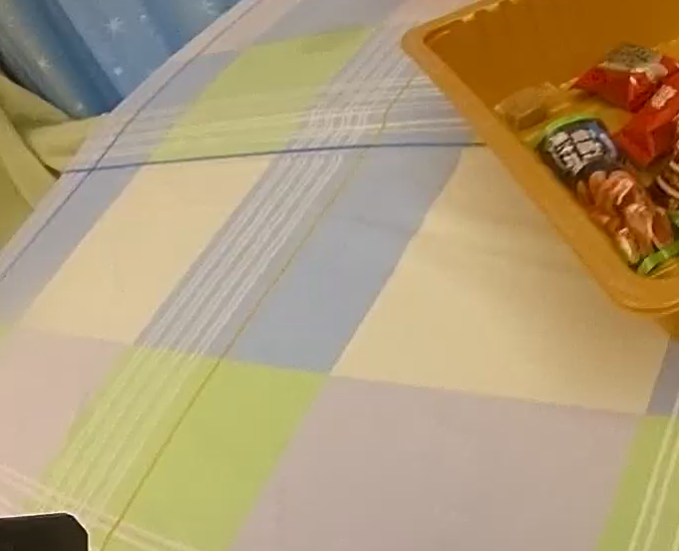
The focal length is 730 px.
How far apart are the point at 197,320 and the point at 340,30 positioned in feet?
1.119

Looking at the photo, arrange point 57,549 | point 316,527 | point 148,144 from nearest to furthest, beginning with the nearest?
point 57,549, point 316,527, point 148,144

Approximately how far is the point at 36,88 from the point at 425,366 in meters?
1.390

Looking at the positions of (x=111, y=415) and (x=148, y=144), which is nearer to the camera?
(x=111, y=415)

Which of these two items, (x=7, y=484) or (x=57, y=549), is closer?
(x=57, y=549)

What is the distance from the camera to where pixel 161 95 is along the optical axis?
0.709m

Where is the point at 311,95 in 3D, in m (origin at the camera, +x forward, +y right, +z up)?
(0.569, -0.025, 0.139)

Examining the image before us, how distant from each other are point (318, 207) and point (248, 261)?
0.053 m

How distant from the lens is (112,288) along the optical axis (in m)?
0.492

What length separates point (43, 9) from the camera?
1340 mm

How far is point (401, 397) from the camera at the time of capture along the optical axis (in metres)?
0.318

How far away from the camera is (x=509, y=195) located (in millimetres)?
388

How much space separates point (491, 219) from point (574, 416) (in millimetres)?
136

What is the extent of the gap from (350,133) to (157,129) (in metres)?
0.230

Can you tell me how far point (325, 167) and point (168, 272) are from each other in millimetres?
120

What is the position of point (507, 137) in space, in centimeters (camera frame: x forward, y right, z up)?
(31.2, 7.0, 6.0)

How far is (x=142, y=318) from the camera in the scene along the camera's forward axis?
0.449 m

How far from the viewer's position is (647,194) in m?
0.318

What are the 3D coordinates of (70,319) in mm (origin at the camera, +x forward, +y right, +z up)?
(486, -184, -24)

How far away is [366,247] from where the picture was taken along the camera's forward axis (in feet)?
1.327

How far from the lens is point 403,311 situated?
14.04 inches

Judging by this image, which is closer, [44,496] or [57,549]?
[57,549]

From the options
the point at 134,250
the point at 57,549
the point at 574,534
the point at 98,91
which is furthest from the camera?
the point at 98,91
